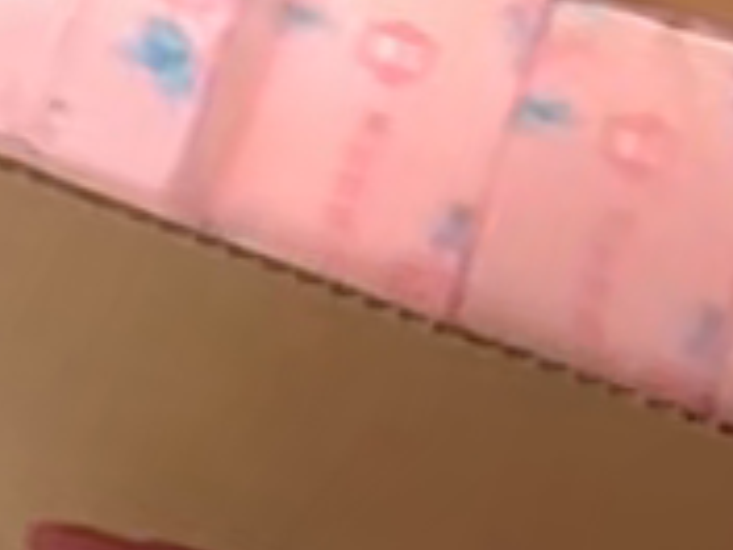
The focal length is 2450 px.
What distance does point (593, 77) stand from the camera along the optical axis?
0.839 meters

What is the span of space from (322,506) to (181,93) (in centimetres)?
13.5

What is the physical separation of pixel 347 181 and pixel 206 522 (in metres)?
0.129

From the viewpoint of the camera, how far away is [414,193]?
0.809 meters

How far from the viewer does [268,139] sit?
2.649 feet

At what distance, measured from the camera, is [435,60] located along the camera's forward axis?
2.731ft

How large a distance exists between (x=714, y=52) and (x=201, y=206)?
186 millimetres

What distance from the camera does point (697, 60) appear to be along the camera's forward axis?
2.777ft

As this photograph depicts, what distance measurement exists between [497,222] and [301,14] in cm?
9.6

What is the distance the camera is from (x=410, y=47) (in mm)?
833

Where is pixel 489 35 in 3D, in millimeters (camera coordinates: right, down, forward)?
(41, -81, 840)

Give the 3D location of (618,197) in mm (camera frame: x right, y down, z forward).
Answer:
(82, -26, 819)

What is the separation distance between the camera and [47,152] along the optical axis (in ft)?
2.166

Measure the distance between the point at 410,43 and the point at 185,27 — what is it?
0.562 ft

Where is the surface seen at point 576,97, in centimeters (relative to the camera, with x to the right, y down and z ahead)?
(7.0, -5.9, 83.4)

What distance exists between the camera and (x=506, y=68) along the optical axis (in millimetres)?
836

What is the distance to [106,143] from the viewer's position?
2.170 feet
